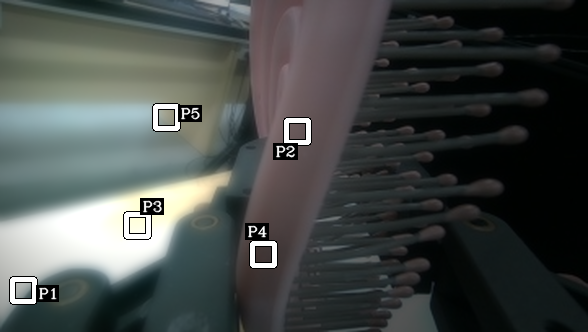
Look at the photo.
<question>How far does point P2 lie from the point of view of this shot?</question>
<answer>Approx. 5.2 centimeters.</answer>
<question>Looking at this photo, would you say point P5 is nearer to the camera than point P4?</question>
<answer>No.</answer>
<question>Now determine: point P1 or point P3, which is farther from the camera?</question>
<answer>Point P3.</answer>
